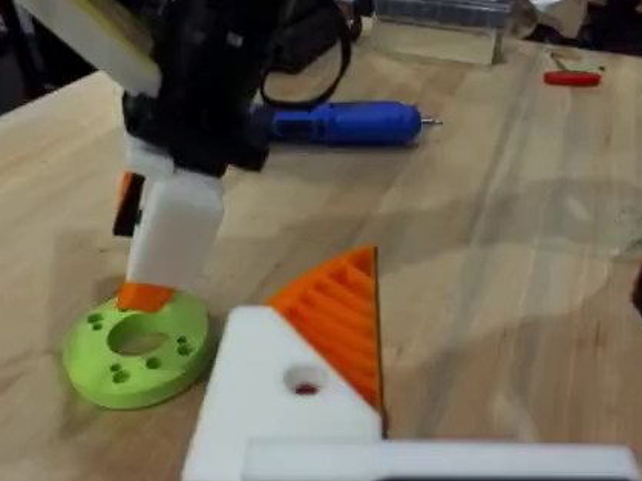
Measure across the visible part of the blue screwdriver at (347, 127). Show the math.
True span ≈ 4.2 cm
Edge pixels: (347, 103), (347, 144)
Span in the image = 144 − 103 = 41 px
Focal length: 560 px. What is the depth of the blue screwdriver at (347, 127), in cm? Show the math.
Distance from the camera = focal length × true span ÷ span in the image = 560 × 4.2 ÷ 41 = 57.4 cm
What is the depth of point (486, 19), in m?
0.78
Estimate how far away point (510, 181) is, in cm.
56.2
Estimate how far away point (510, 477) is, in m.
0.11
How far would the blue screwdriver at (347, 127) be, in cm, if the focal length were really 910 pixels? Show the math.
Distance from the camera = focal length × true span ÷ span in the image = 910 × 4.2 ÷ 41 = 93.2 cm
